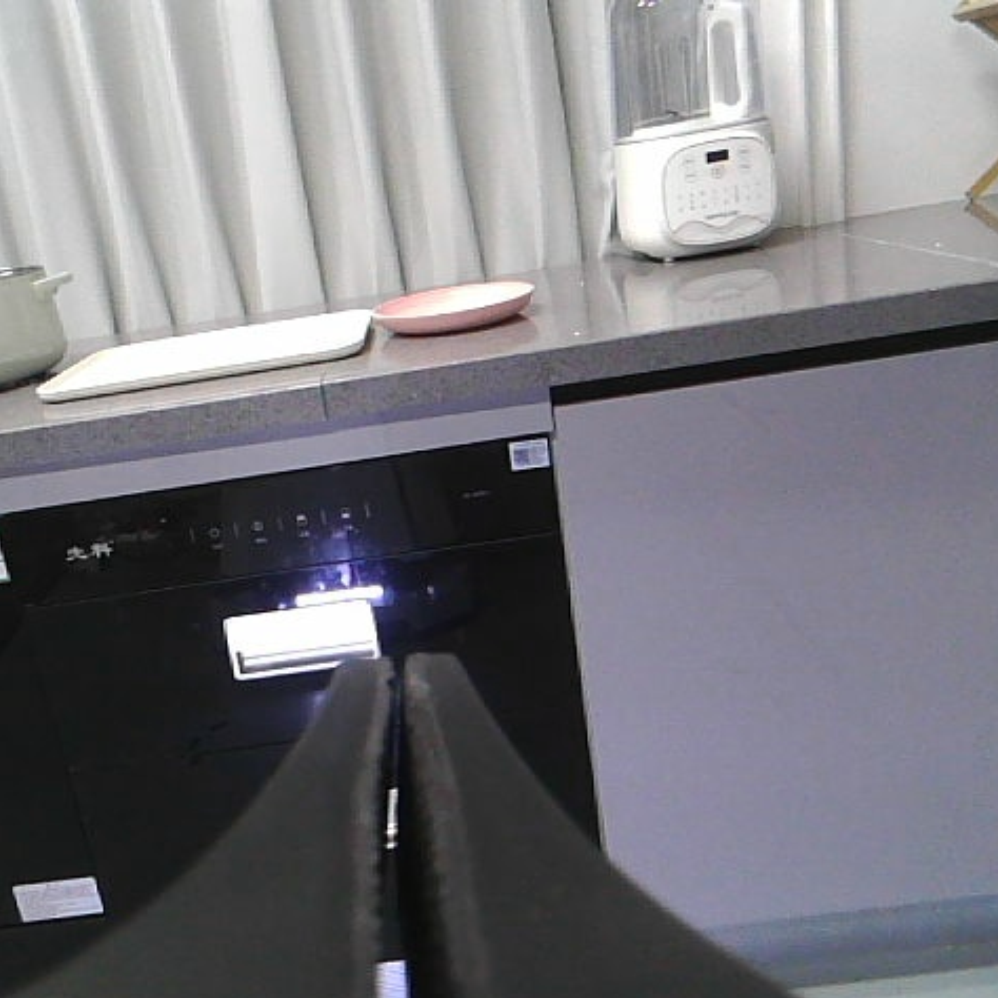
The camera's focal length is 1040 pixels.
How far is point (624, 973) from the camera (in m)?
0.062
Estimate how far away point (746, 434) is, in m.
1.071
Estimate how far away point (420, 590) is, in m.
1.123
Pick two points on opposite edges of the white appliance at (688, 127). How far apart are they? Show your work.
Real size ≈ 22.7 cm
Endpoints: (618, 130), (769, 125)
Size in pixels = √((769 - 618)² + (130 - 125)²) = 151 px
